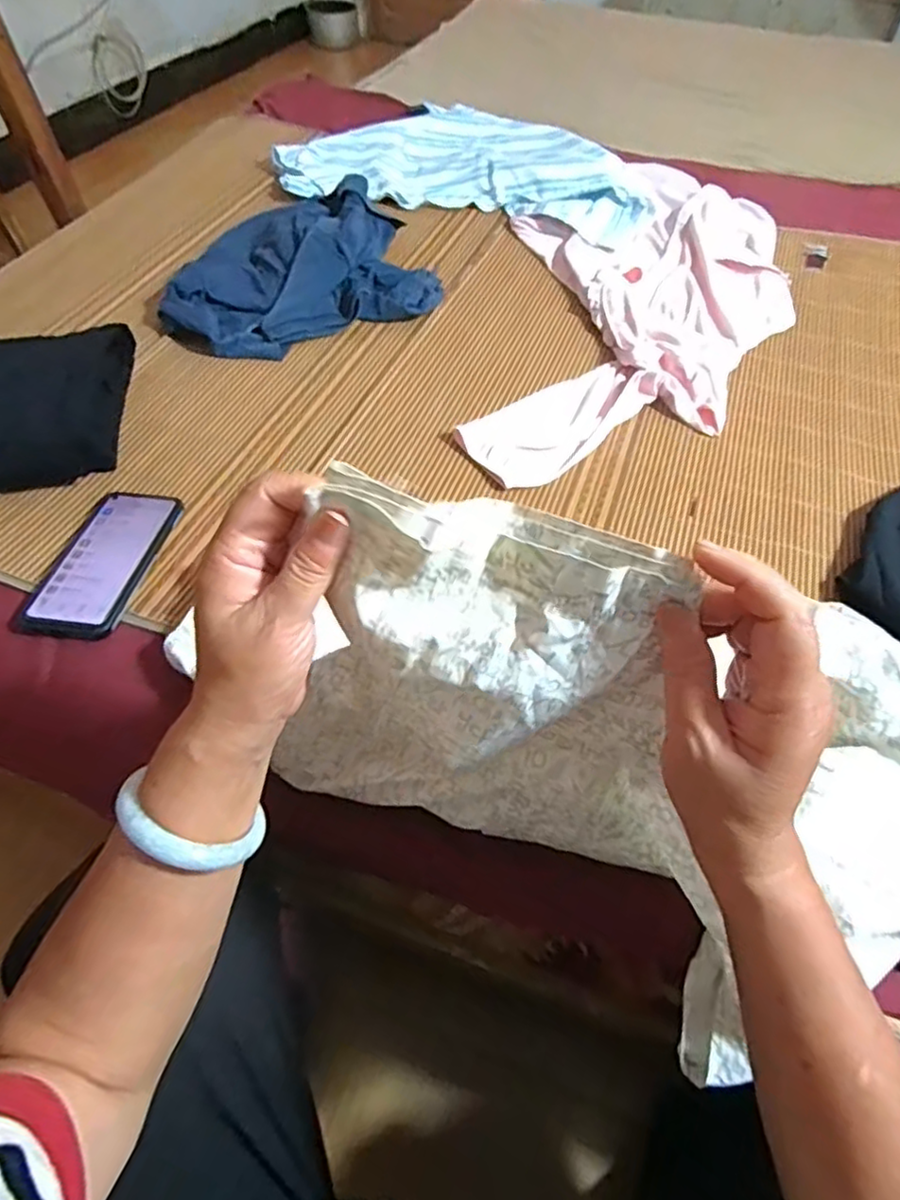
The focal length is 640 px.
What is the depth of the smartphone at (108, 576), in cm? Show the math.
Edges: (156, 496), (55, 638)
True span parallel to the image plane ~ 15.8 cm
Span in the image = sqrt((156 - 55)**2 + (638 - 496)**2) = 174 px
Distance from the camera = focal length * true span / span in the image = 640 * 15.8 / 174 = 58.1 cm
